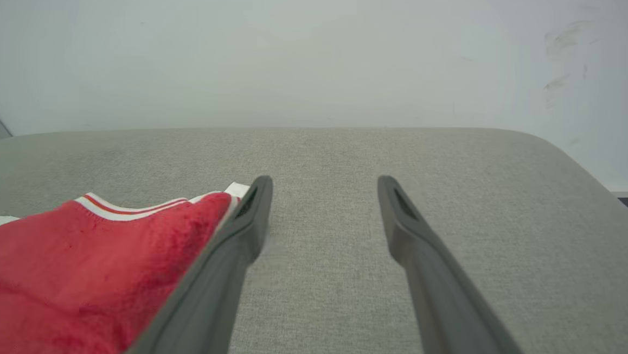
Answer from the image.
<question>Of point (356, 176) and point (406, 314), which one is farther from the camera?</question>
<answer>point (356, 176)</answer>
<question>Please compute the straight-line distance between point (119, 160) and point (252, 215). (Unit: inches) Leave out the unit.</question>
<answer>15.8</answer>
<question>Not the pixel distance, the real one: how far is point (507, 146) from point (406, 314)? (Unit: inches) Leave out the unit.</question>
<answer>12.9</answer>
<question>Measure how far point (356, 176) and point (536, 320) are from each other. (Unit: inches) Leave out the unit.</question>
<answer>8.3</answer>
<question>How far back from the lens is point (252, 215)? (Unit: inches) Leave out the unit.</question>
<answer>3.4</answer>
<question>depth from camera for point (585, 183)
(Unit: inches) Leave out the unit.</question>
<answer>12.6</answer>
<question>Pick the farther one: point (507, 146) or point (536, 320).</question>
<answer>point (507, 146)</answer>
